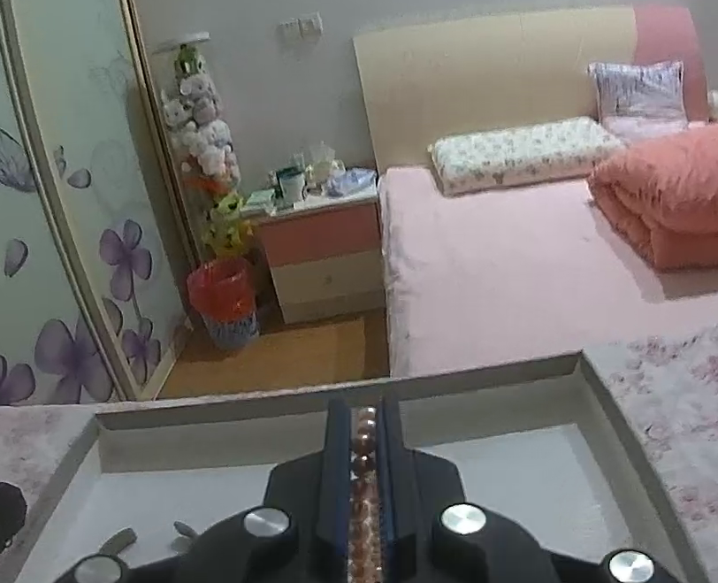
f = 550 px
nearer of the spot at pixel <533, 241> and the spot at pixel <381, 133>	The spot at pixel <533, 241>
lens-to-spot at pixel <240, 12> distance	2.0 m
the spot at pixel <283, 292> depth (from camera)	2.1 m
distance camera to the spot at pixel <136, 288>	1.8 m
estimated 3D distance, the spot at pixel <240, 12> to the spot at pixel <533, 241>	1.5 m
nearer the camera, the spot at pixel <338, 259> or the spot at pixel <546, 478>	The spot at pixel <546, 478>
